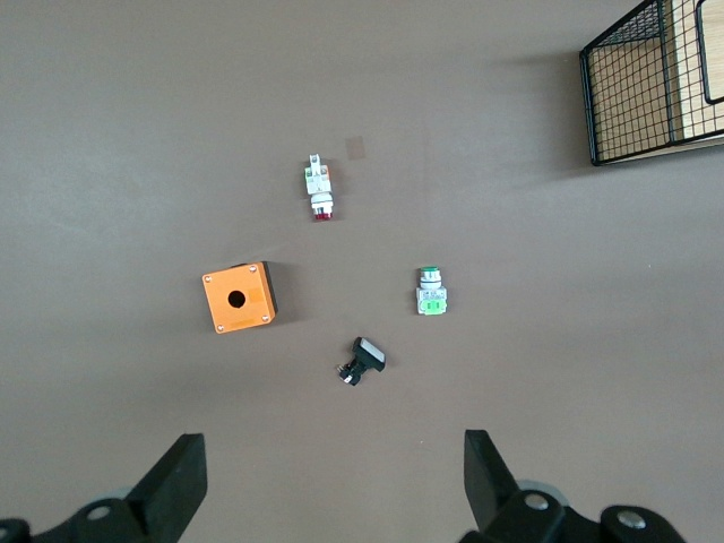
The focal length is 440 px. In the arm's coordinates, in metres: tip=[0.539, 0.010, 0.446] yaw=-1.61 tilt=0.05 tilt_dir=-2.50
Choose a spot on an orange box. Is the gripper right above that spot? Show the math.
Orange box: at (240, 293)
Spot straight below the gripper: (348, 280)
Error right in the image ≈ -0.137 m
Error up in the image ≈ -0.005 m
Image right, in the arm's axes = (cos(yaw), sin(yaw)) = (cos(-1.61), sin(-1.61)) = (-0.039, -0.999)
Image up, in the arm's axes = (-sin(yaw), cos(yaw)) = (0.999, -0.039)
Move = error right × image right + error up × image up = -0.137 × (-0.039, -0.999) + (-0.005) × (0.999, -0.039) = (0.000, 0.137) m
New position = tip + move = (0.539, 0.010) + (0.000, 0.137) = (0.539, 0.147) m
Length of the move = √(0.000² + 0.137²) = 0.137 m
Lined up (within 0.02 m)? 0.137 ≥ 0.02, so no
